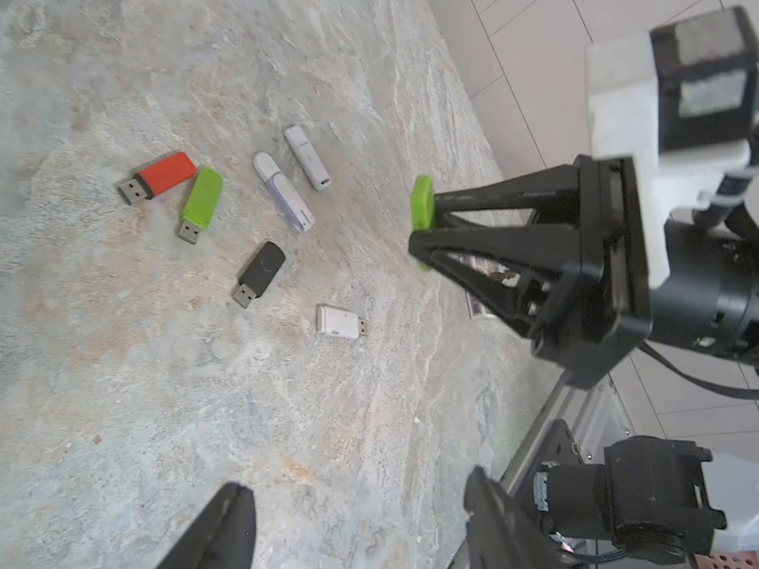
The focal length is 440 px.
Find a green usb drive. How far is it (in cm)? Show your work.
Position in the image: (200, 208)
Endpoints: (187, 241), (214, 170)
Size in pixels = √((214 − 187)² + (241 − 170)²) = 76 px
True size ≈ 5.1 cm
Distance from the camera = focal length × true size / size in pixels = 440 × 5.1 / 76 = 29.5 cm
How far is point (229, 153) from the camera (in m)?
0.327
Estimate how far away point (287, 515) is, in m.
0.268
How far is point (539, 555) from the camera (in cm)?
6.8
